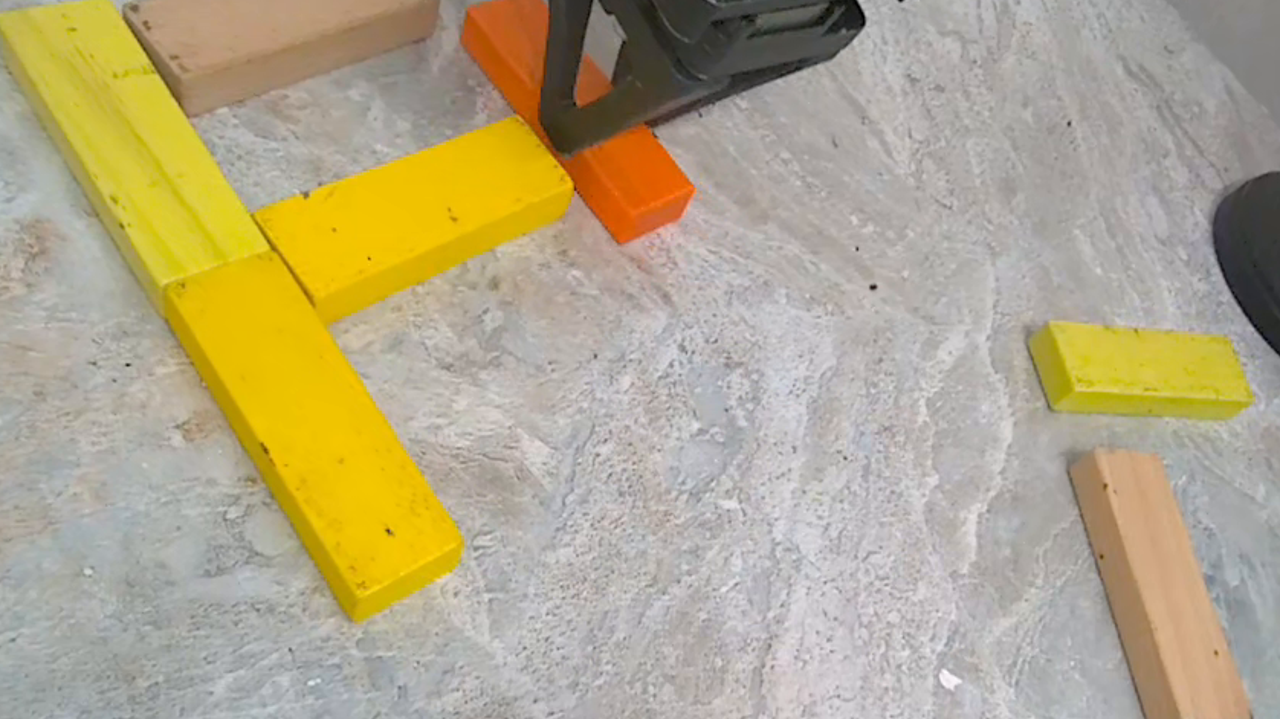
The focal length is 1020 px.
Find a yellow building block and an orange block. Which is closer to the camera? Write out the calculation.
Yellow building block: pixel (397, 222), depth ~ 28.2 cm
Orange block: pixel (631, 183), depth ~ 32.2 cm
Depths: 28.2 < 32.2
Closer to the camera: yellow building block
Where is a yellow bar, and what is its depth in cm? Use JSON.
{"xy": [1109, 368], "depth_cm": 36.9}
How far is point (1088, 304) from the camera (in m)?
0.401
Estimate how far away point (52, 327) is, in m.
0.249
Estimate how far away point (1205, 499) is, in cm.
37.4
